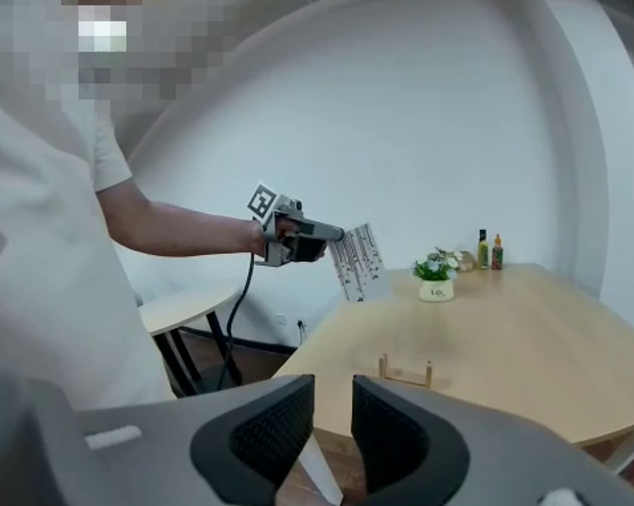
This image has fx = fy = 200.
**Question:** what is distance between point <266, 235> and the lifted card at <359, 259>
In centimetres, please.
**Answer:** I'd say 17.4 cm.

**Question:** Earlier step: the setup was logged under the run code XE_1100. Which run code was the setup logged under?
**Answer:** The setup was logged under run code XE_1100.

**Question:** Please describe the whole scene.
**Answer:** A person in a white top stands on the left of a room with pale walls, using a handheld device to hold up a thin patterned sheet. A light wooden table on the right has a potted plant, two bottles and a small wooden stand on it. Part of another table is visible behind the person.

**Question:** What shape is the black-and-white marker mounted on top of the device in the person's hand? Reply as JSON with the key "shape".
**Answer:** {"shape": "square"}

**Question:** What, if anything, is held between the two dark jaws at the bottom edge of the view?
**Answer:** Nothing is held between the two dark jaws; they are open and empty.

